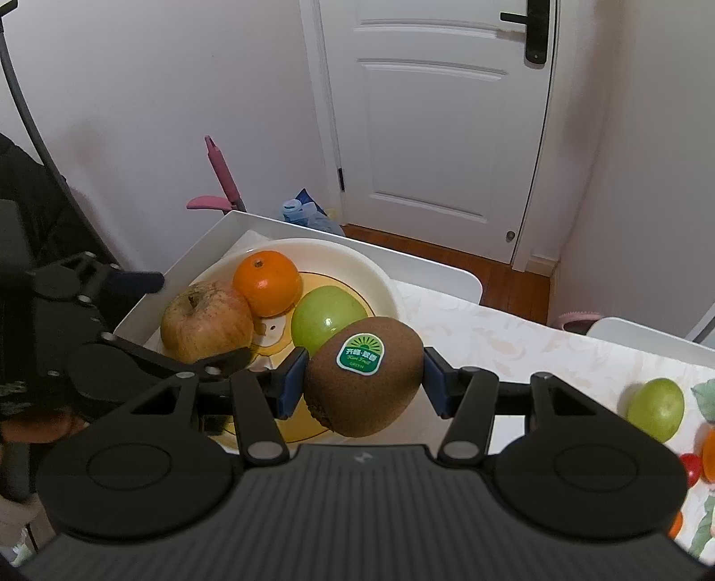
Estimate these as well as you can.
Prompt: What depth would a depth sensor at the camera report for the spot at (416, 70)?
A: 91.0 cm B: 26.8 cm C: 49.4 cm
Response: A

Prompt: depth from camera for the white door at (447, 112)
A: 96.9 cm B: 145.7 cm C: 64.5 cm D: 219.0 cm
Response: A

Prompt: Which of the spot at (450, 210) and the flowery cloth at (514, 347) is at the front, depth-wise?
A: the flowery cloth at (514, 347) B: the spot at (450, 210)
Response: A

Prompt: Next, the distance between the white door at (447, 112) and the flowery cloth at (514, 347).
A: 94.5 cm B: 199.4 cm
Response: A

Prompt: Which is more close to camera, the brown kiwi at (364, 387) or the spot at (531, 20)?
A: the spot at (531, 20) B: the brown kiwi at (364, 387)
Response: B

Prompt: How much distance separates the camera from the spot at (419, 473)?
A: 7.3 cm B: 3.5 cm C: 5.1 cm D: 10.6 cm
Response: C

